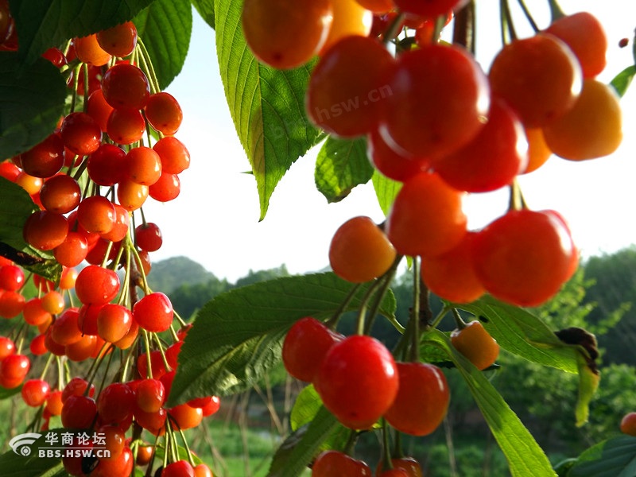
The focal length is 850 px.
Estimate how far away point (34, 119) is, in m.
0.20
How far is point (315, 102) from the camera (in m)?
0.14
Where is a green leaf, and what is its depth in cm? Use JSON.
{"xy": [254, 331], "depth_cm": 21.6}
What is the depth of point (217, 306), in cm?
21.4
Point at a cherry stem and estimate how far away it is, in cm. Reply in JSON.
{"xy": [385, 447], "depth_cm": 18.4}
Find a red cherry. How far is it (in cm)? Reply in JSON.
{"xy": [358, 381], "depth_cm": 15.0}
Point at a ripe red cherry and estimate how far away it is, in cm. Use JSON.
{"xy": [434, 102], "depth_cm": 13.4}
